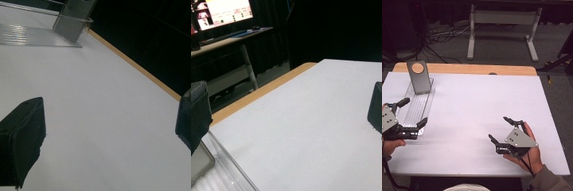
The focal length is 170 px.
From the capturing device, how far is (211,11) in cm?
156.5

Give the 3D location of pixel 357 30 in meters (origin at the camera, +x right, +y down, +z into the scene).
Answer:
(0.488, -0.447, 1.213)

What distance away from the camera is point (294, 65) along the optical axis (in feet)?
5.510

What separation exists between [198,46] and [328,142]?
1288mm

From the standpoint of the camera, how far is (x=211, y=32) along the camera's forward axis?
6.196ft

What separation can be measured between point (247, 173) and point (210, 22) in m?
1.670

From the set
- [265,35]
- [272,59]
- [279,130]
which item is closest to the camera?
[279,130]

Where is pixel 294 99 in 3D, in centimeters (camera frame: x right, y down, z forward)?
(2.2, 1.2, 47.4)

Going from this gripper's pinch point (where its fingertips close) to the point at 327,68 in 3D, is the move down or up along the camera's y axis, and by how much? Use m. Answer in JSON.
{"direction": "up", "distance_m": 0.100}

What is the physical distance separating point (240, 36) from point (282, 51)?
1441 mm

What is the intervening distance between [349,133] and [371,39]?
1031mm

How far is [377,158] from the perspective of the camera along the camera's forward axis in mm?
269

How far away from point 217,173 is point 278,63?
8.671 feet

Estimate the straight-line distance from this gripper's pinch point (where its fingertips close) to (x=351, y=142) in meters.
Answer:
0.235

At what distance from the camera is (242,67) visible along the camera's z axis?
1938 millimetres

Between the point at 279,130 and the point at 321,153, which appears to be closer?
the point at 321,153

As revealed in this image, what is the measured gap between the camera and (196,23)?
1.503m

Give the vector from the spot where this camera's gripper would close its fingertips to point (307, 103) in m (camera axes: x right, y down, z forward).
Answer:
(0.050, 0.017, 0.336)

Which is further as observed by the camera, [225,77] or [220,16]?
[225,77]

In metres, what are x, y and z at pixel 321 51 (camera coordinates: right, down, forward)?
(0.318, -0.409, 1.620)

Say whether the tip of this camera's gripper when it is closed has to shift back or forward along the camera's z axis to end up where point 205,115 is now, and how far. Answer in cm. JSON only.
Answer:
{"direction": "back", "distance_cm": 2.5}

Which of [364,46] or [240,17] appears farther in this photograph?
[240,17]

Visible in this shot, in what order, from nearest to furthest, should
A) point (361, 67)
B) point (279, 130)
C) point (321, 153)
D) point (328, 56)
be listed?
1. point (321, 153)
2. point (279, 130)
3. point (361, 67)
4. point (328, 56)

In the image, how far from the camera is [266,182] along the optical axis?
0.264 m

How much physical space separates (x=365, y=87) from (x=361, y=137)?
0.193 metres

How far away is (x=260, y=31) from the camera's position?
4.658ft

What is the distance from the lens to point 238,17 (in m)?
1.754
